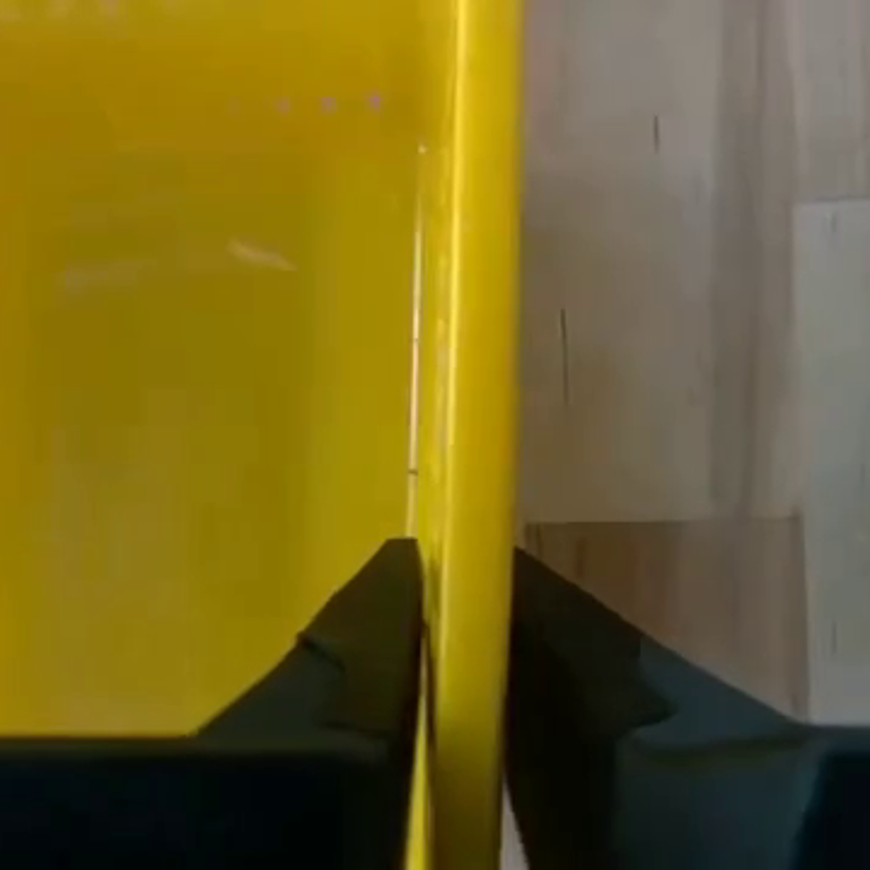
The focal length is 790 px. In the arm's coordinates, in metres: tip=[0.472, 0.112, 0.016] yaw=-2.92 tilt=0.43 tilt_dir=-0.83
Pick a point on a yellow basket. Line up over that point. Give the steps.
Yellow basket: pixel (59, 300)
Spot straight below the gripper: (473, 561)
Gap right in the image ≈ -0.074 m
Gap up in the image ≈ 0.045 m
Image right, in the arm's axes = (cos(yaw), sin(yaw)) = (cos(-2.92), sin(-2.92)) = (-0.976, -0.220)
Image up, in the arm's axes = (-sin(yaw), cos(yaw)) = (0.220, -0.976)
Move = gap right × image right + gap up × image up = -0.074 × (-0.976, -0.220) + 0.045 × (0.220, -0.976) = (0.082, -0.028) m
Goal = tip + move = (0.472, 0.112) + (0.082, -0.028) = (0.554, 0.084) m
Distance to move = √(0.082² + (-0.028)²) = 0.087 m
Lined up before the move (within 0.02 m)? 0.087 ≥ 0.02, so no
